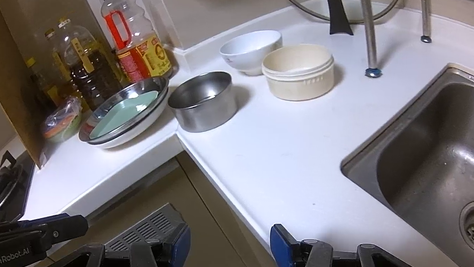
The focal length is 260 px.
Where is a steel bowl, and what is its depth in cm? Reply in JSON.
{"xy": [204, 106], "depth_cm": 38.4}
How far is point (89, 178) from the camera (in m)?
0.440
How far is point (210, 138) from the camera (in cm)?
39.6
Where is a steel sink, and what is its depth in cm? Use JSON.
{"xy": [441, 151], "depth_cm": 42.6}
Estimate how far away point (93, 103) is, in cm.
65.3
